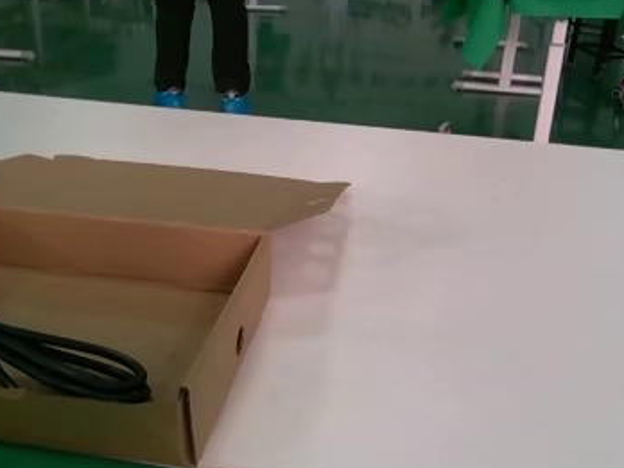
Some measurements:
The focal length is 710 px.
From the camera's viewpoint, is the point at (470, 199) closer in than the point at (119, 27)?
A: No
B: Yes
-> B: Yes
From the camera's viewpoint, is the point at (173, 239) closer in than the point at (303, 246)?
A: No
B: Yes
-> B: Yes
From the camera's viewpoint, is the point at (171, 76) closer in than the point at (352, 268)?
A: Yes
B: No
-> B: No
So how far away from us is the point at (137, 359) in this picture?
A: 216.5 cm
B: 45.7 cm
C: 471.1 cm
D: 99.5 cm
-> B: 45.7 cm
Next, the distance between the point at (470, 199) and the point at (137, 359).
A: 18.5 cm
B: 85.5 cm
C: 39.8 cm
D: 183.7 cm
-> C: 39.8 cm
